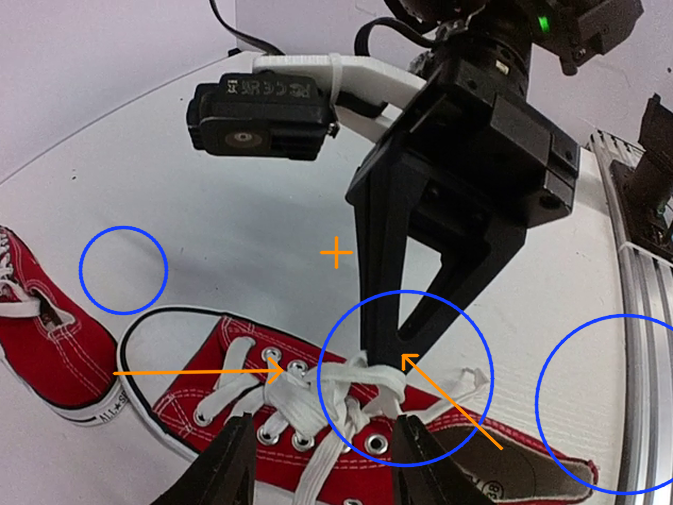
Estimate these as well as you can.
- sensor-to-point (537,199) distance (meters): 0.114
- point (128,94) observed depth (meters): 0.516
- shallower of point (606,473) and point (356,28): point (606,473)
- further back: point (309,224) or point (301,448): point (309,224)
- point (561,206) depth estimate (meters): 0.111
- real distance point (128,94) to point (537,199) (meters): 0.643
